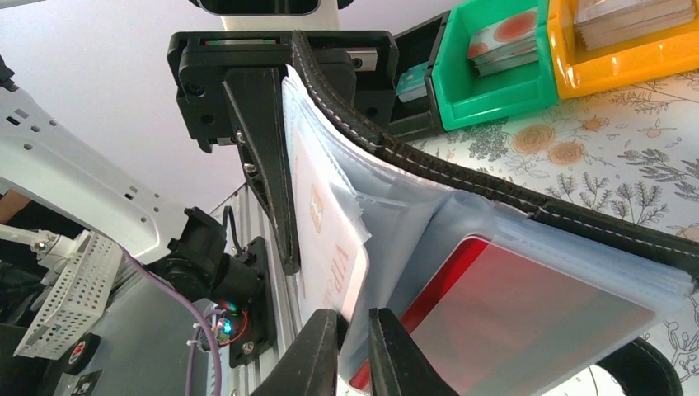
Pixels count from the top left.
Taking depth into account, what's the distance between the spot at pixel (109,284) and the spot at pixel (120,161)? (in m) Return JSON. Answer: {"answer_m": 0.359}
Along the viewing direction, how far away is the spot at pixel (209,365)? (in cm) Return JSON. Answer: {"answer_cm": 46.2}
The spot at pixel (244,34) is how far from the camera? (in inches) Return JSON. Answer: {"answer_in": 5.9}
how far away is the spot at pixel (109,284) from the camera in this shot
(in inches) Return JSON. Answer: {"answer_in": 32.9}
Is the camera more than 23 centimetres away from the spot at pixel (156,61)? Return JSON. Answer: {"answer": true}
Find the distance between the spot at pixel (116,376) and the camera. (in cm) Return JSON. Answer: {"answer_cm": 59.1}
